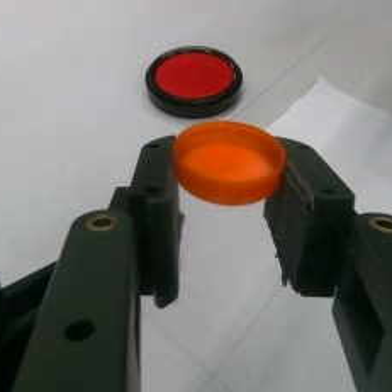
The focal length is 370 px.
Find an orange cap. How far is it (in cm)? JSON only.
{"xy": [230, 161], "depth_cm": 10.5}
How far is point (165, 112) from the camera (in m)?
0.255
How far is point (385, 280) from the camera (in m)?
0.064
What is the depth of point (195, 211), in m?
0.207
